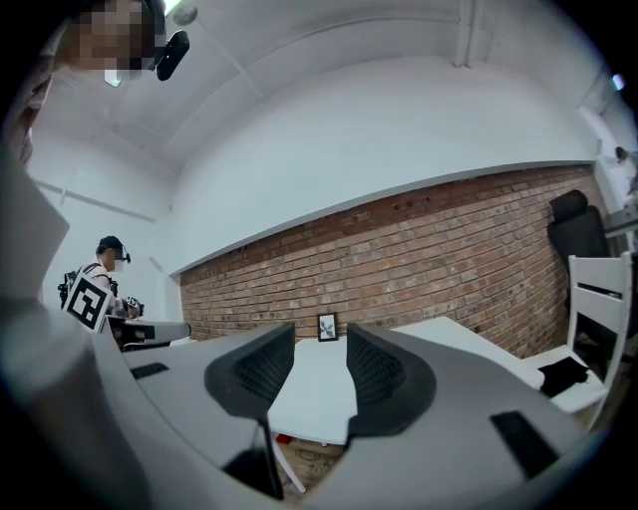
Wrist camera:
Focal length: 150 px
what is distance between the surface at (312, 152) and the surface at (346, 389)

1.140 meters

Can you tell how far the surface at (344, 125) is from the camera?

0.803 meters

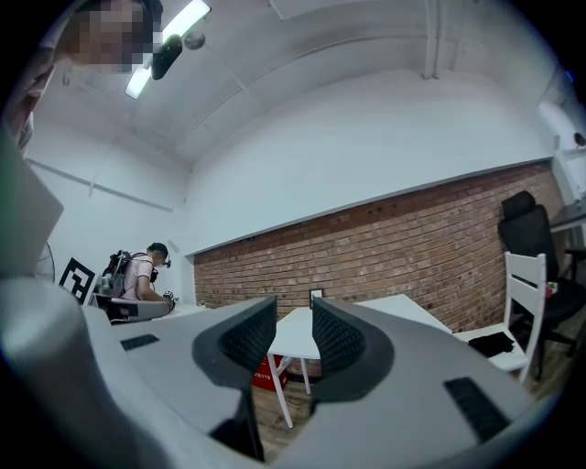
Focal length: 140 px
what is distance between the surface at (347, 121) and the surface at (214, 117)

1.771 meters

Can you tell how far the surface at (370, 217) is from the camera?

0.941 meters

